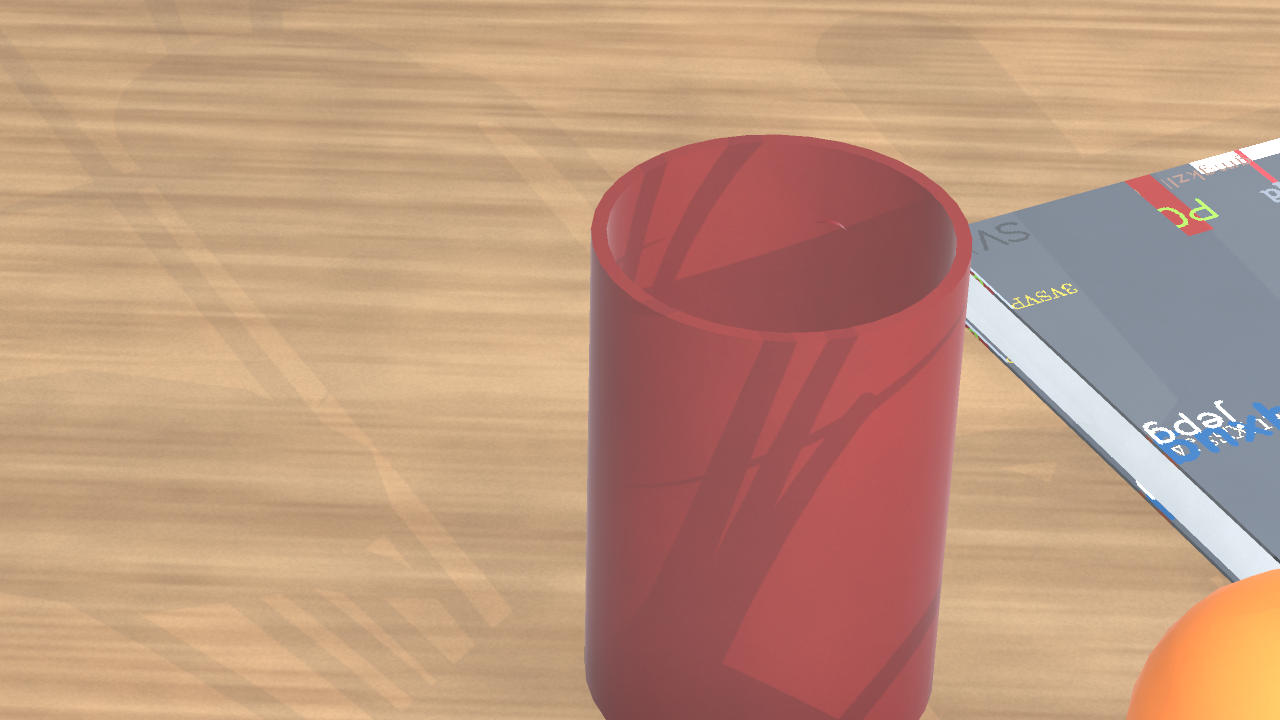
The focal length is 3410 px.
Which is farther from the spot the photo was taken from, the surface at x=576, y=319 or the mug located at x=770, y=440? the surface at x=576, y=319
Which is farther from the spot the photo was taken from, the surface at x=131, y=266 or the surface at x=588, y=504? the surface at x=131, y=266
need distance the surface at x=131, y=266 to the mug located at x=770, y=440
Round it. approx. 10 in
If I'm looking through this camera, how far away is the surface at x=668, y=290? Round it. approx. 27 in
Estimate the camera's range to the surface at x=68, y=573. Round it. approx. 29 in
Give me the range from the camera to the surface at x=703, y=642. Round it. approx. 26 in
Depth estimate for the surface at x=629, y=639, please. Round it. approx. 27 in
